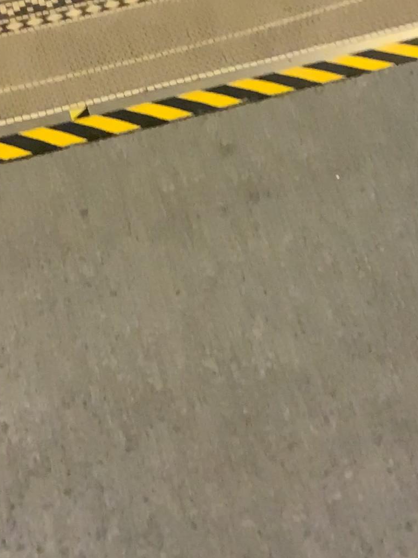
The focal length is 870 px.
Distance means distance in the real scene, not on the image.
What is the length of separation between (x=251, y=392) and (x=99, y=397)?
280mm

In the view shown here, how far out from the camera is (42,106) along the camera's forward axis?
231 cm

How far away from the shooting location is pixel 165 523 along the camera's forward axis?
1.45 metres

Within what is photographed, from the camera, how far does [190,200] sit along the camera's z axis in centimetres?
200

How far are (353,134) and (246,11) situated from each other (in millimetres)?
700

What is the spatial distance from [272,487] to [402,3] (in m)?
1.67

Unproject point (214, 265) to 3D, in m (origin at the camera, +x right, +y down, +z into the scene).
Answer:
(0.01, -0.03, 1.85)

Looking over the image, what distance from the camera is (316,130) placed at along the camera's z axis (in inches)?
84.3

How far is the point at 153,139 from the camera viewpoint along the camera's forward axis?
2171mm

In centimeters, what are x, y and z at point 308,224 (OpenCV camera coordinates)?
(22, -12, 191)

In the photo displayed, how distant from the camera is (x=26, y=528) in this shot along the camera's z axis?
4.80 feet

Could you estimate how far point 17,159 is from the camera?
214 centimetres

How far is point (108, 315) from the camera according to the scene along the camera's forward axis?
1775mm

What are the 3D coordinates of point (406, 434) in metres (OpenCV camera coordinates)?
(0.34, 0.26, 1.53)

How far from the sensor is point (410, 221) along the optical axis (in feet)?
6.22
